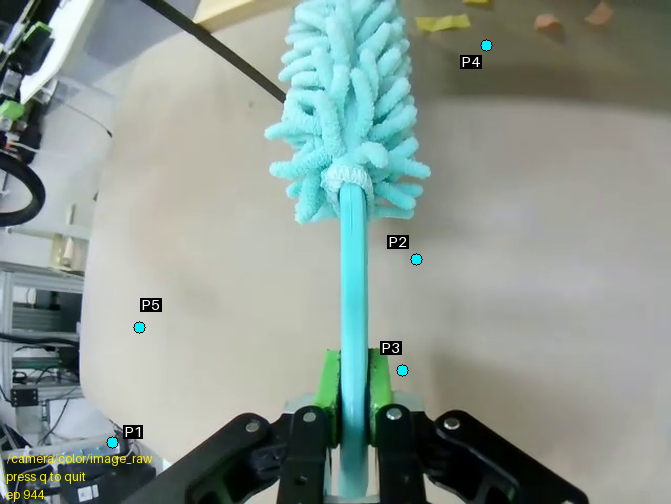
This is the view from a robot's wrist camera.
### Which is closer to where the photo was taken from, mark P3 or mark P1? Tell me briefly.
Mark P3 is nearer.

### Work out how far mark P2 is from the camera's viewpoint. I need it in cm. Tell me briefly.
It's about 28.8 centimeters away.

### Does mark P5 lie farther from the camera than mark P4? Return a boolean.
true

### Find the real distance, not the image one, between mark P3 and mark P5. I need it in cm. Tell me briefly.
Around 33.5 centimeters, point to point.

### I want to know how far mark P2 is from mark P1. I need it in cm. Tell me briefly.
I get 220.3 centimeters.

